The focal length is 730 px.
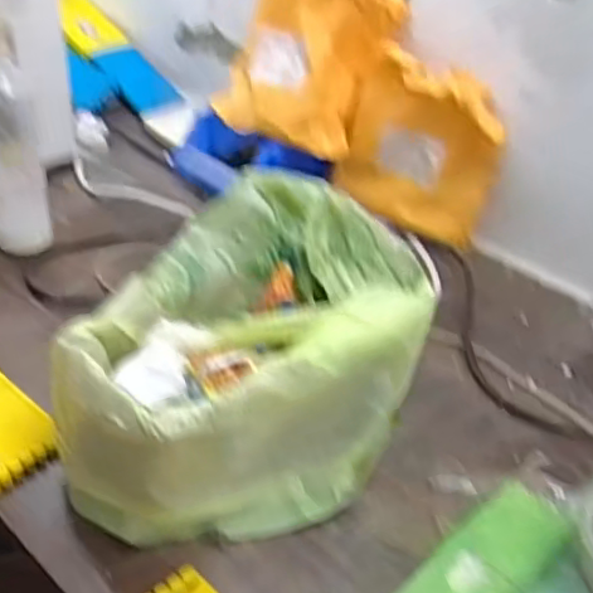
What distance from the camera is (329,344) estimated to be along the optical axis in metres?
0.548

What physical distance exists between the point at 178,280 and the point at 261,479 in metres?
0.172

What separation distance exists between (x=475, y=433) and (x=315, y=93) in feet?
1.277

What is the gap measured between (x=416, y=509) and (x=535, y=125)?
418 mm

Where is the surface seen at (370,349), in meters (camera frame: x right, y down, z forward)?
(0.054, 0.044, 0.574)

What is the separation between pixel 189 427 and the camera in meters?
0.460

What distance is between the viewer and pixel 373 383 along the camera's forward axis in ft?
1.907

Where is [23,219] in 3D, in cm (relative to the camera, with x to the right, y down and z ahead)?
(-28.7, -7.8, 74.8)

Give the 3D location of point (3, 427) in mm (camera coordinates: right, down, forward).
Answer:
(-239, 106, 555)

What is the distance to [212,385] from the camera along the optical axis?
0.539m

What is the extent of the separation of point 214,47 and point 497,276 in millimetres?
480

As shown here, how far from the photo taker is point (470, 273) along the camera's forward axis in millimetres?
793

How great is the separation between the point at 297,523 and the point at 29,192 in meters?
0.446

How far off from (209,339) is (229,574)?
17.7cm

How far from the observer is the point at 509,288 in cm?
78.7

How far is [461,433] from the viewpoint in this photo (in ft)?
2.085

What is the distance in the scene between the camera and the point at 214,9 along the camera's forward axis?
3.258 ft

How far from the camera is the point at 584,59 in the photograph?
734 millimetres
